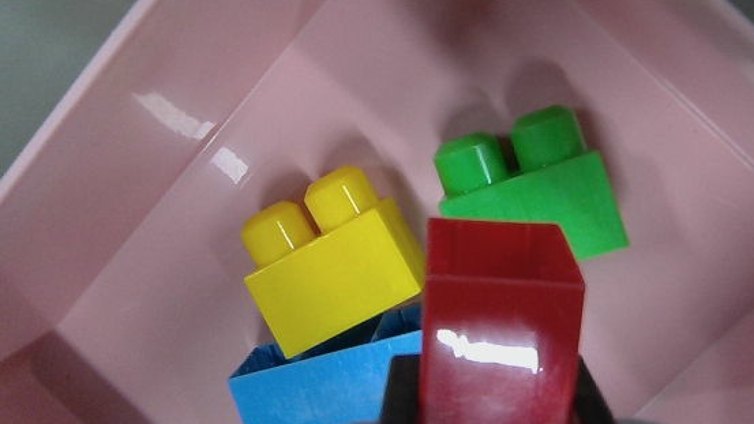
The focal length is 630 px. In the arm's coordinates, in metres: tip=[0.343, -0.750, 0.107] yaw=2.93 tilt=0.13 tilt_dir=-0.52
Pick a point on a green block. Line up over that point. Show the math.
Green block: pixel (559, 186)
Going straight down, the gripper lands at: (485, 393)
Gap right in the picture ~ 0.023 m
Gap up in the picture ~ 0.044 m
Picture right, in the arm's axes = (cos(yaw), sin(yaw)) = (cos(2.93), sin(2.93)) = (-0.978, 0.210)
Picture up, in the arm's axes = (-sin(yaw), cos(yaw)) = (-0.210, -0.978)
Move = gap right * picture right + gap up * picture up = 0.023 * (-0.978, 0.210) + 0.044 * (-0.210, -0.978) = (-0.032, -0.038) m
Target = tip + move = (0.343, -0.750) + (-0.032, -0.038) = (0.311, -0.788) m
Distance to move = sqrt((-0.032)**2 + (-0.038)**2) = 0.050 m
Lined up before moving (within 0.02 m)? 0.050 >= 0.02, so no
